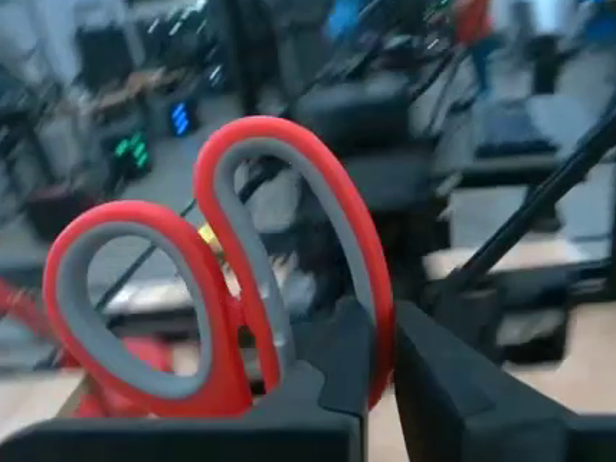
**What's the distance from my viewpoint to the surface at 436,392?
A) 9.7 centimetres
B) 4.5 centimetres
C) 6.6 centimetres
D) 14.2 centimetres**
C) 6.6 centimetres

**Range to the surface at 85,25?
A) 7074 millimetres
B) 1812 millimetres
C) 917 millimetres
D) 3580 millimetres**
D) 3580 millimetres

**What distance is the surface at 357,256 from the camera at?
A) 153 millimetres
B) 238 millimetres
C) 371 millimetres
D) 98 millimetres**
D) 98 millimetres

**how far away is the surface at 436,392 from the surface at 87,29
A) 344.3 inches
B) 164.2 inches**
B) 164.2 inches

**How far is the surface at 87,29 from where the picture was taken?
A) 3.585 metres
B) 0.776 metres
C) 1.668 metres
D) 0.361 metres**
A) 3.585 metres

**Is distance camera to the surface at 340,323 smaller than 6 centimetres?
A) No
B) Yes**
A) No

